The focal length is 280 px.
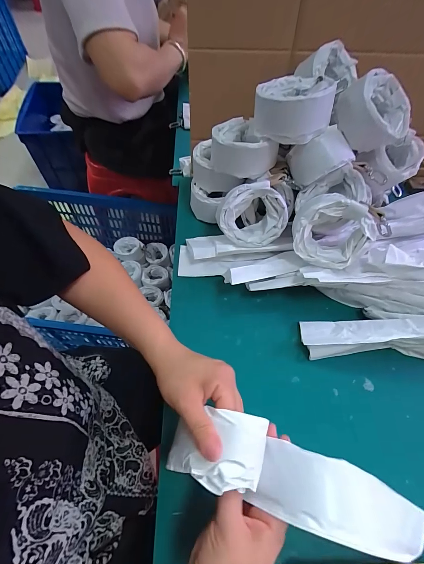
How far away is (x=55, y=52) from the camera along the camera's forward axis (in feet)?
2.335

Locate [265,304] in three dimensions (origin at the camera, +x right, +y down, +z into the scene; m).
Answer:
(0.083, 0.035, 0.435)

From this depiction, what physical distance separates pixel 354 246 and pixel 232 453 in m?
0.292

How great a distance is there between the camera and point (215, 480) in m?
0.230

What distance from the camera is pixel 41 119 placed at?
1583 mm

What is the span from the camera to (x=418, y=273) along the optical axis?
38.0cm

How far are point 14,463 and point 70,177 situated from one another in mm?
1394

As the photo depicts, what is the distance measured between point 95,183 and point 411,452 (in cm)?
112.3

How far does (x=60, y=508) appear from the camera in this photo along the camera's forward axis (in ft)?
0.720

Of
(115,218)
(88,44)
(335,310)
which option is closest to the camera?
(335,310)

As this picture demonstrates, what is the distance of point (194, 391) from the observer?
0.264 m

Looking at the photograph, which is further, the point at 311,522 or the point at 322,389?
the point at 322,389

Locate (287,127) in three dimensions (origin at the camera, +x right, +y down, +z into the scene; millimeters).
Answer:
(106, -218, 394)

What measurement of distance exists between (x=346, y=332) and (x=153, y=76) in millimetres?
585

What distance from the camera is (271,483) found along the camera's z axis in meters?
0.252

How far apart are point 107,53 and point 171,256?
645 mm

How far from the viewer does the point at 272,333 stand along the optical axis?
0.409 metres

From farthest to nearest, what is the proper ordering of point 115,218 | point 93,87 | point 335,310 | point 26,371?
1. point 115,218
2. point 93,87
3. point 335,310
4. point 26,371

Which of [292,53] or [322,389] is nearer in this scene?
[322,389]

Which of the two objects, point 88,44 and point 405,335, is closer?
point 405,335

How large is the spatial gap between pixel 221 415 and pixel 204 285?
22.4 cm

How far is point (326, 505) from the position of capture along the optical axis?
22.8cm

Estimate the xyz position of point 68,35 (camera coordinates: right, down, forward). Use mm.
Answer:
(-330, -568, 644)
